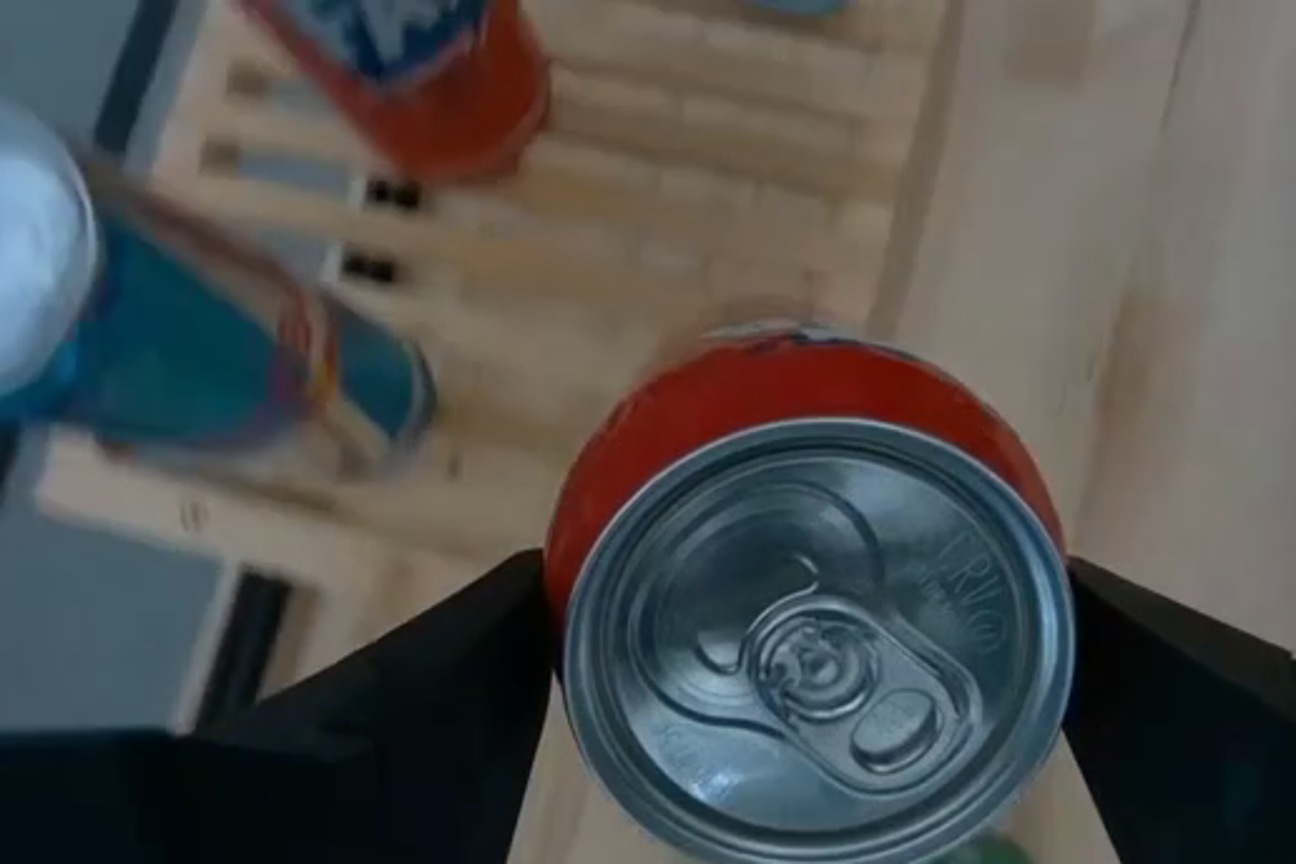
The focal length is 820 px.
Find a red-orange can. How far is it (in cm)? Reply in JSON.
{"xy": [807, 576], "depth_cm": 8.7}
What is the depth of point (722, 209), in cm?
26.7
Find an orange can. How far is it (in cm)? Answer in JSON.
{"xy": [428, 66], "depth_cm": 20.7}
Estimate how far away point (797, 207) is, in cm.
26.7
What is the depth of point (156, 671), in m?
1.22
